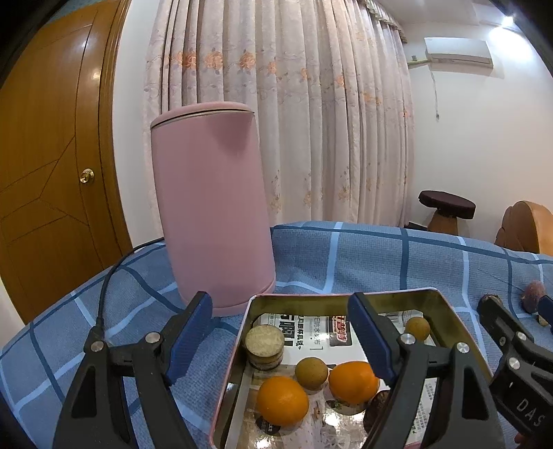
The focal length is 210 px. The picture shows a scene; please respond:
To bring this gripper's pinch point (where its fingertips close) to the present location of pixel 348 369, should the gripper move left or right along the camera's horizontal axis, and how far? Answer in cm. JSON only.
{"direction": "right", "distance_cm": 5.2}

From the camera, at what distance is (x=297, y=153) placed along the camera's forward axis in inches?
41.64

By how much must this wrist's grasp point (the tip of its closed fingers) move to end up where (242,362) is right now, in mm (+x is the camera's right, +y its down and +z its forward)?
(-29, 69, 24)

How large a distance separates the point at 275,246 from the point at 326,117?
1.107m

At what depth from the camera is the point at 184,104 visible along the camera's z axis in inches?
25.39

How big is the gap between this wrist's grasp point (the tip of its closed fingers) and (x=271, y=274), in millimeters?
140

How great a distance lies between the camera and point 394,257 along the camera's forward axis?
0.260 metres

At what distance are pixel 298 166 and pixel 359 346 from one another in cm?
103.1

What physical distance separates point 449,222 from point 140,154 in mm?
2285

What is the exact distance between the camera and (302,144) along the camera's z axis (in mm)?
1042

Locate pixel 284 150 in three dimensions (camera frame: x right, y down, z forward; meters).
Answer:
(0.030, -0.458, 1.039)

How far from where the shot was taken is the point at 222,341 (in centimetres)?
19.5

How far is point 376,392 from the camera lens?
116 mm

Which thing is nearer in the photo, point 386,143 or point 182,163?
point 182,163

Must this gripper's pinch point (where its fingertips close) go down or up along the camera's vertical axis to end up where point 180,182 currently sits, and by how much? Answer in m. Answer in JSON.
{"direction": "up", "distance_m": 0.086}

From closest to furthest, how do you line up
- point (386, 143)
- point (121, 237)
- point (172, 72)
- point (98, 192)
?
point (172, 72), point (98, 192), point (121, 237), point (386, 143)

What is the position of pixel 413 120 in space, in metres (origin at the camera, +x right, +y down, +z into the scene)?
(1.471, -1.288, 1.713)

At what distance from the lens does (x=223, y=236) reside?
0.204 metres

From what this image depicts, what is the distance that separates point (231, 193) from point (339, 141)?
1.162 m

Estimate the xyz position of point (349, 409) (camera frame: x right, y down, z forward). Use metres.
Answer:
(0.056, 0.134, 0.119)

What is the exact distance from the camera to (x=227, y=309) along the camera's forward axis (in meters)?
0.230

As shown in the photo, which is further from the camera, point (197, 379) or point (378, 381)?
point (197, 379)

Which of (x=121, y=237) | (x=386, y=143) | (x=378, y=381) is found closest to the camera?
(x=378, y=381)

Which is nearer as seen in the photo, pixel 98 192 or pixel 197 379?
pixel 197 379

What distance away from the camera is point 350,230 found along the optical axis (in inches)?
11.85

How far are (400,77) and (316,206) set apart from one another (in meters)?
1.777

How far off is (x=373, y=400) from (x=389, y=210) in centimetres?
206.1
